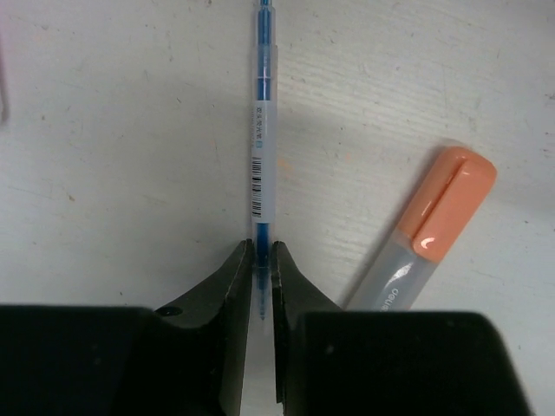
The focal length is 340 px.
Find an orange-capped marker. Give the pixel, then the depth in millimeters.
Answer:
(434, 225), 133 millimeters

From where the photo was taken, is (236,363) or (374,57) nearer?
(236,363)

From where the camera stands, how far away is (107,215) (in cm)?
14.9

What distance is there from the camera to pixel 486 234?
15.1 centimetres

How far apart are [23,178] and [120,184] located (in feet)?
0.139

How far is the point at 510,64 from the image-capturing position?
13.4cm

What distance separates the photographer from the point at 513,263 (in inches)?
6.06

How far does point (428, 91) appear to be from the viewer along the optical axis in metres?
0.136

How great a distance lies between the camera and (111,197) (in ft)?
0.482

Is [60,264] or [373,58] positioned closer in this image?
[373,58]

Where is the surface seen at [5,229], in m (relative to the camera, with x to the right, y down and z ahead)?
(-0.122, 0.007, 0.150)

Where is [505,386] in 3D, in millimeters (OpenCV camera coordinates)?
(20, 15, 30)

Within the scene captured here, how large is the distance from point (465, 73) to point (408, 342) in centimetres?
13.8

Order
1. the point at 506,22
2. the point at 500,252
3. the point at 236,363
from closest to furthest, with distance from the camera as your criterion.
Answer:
the point at 236,363 → the point at 506,22 → the point at 500,252

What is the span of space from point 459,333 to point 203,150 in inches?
4.95

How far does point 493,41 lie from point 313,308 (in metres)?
0.129

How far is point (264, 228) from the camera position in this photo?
5.70 inches

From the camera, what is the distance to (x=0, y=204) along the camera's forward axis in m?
0.148

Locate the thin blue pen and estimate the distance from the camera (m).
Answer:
[262,147], 0.137 m
